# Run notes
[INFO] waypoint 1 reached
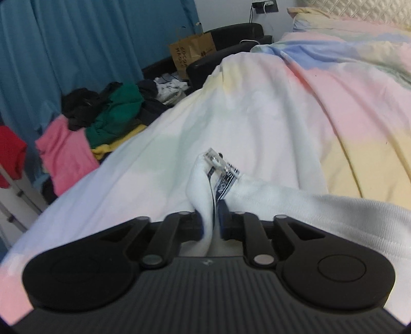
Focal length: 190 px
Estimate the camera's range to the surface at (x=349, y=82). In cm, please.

26.3 centimeters.

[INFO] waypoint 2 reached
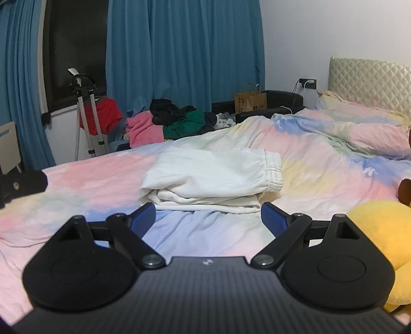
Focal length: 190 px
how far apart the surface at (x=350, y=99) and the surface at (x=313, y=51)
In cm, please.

60.4 centimeters.

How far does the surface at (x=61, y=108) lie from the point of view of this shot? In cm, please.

145.6 centimeters.

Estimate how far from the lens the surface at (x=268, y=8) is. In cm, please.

152.5 centimeters.

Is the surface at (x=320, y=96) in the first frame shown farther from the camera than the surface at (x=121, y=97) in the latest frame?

Nope.

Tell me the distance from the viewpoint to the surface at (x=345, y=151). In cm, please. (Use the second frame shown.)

60.3 centimeters.

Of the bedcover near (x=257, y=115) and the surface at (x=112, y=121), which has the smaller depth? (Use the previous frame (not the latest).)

The bedcover near (x=257, y=115).

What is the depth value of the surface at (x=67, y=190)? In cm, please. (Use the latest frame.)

53.7 centimeters.

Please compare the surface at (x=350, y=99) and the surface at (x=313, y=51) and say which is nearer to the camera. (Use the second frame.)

The surface at (x=350, y=99).

